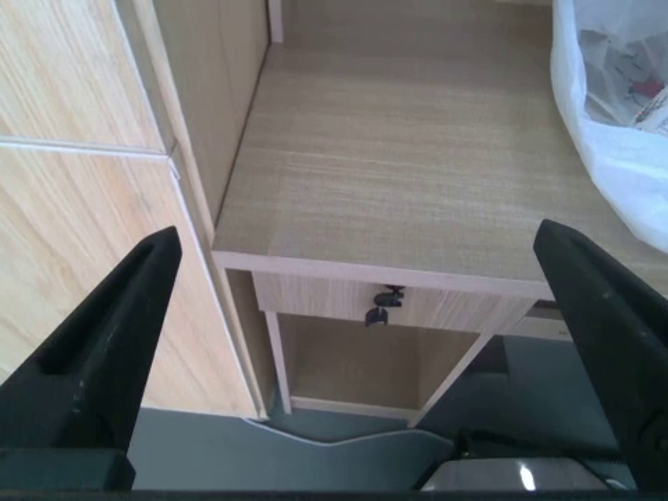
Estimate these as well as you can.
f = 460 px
What's the depth of point (160, 63) in this frame (inches)? No need to be exact. Leave out the unit. 11
Say the depth of point (338, 194). In inches, please. No need to be exact. Leave out the unit. 18
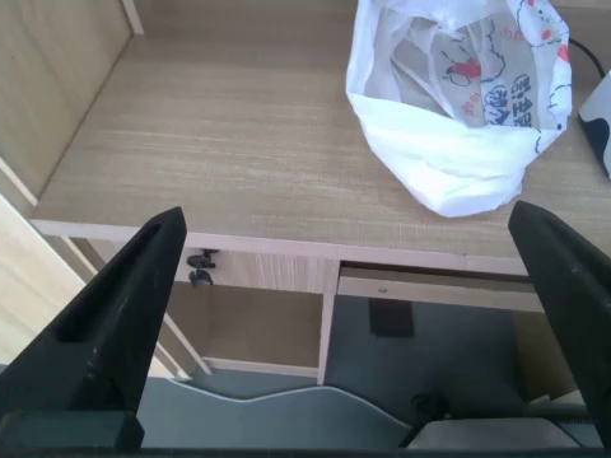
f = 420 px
What's the depth of point (573, 135) in this frame (inches)? No need to be exact. Leave out the unit. 20
Say the depth of point (535, 19). In inches, please. No need to be exact. Leave out the unit. 19
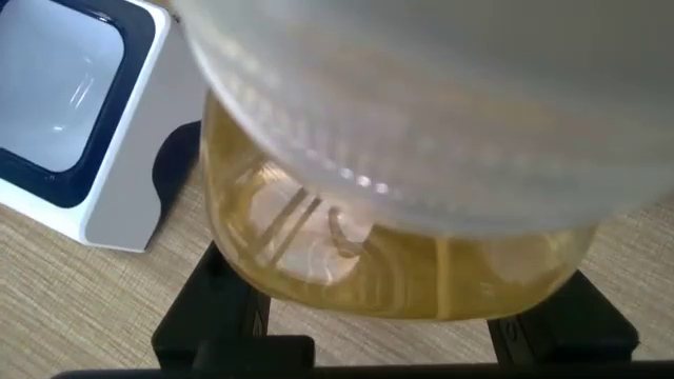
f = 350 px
What's the depth of point (58, 173) in this frame (inches)? No need to be exact. Leave out the unit. 6
Say the depth of point (20, 221). In inches, please. No need to be exact. Leave out the unit. 8
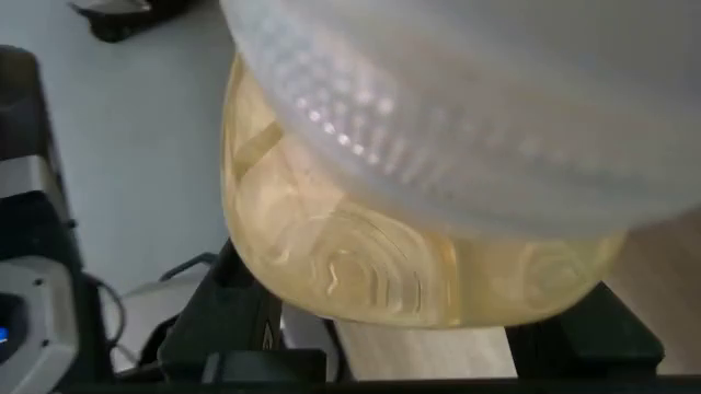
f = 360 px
What's the depth of point (176, 244) in this frame (inches)? No need to be exact. Leave out the unit. 46
Say the depth of point (655, 309). In inches, please. No need to be exact. Leave out the unit. 14
